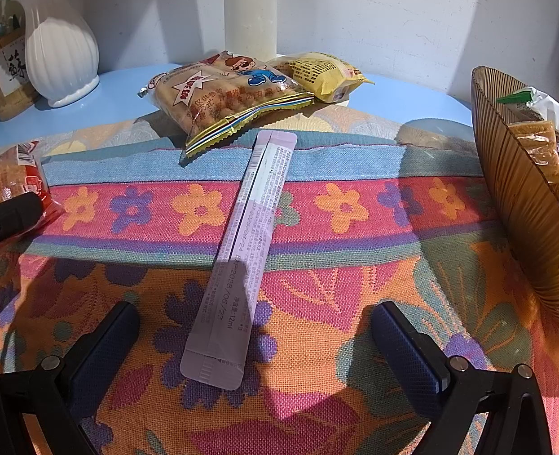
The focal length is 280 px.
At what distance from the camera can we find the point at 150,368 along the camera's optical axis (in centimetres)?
9.2

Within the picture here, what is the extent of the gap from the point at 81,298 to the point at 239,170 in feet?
0.362

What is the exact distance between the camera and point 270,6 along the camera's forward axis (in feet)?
0.610

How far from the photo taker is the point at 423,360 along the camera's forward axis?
71 millimetres

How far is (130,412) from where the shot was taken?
0.260 feet

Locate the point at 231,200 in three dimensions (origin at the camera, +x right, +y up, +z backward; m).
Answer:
(-0.025, 0.014, -0.145)

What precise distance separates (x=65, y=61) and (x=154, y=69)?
11.5 centimetres

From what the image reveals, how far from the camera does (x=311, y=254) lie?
130 mm

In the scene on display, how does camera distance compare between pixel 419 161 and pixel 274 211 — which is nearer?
pixel 274 211

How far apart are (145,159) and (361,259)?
0.461 ft

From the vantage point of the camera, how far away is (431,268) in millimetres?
129

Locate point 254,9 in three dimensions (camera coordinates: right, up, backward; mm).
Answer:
(-16, 183, -181)

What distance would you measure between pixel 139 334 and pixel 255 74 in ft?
0.518

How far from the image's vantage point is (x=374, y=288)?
0.398 ft

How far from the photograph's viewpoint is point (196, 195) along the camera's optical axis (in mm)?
146

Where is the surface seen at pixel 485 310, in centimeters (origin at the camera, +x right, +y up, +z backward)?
(11.3, -4.4, -11.6)

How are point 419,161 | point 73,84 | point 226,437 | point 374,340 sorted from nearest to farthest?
point 226,437
point 374,340
point 419,161
point 73,84

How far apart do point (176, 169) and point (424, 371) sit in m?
0.157

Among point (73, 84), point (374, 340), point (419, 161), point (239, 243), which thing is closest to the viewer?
point (374, 340)

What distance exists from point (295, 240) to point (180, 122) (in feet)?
0.317

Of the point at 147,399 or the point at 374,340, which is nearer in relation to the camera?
the point at 147,399

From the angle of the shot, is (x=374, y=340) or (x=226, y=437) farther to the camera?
(x=374, y=340)

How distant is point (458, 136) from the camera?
0.226m
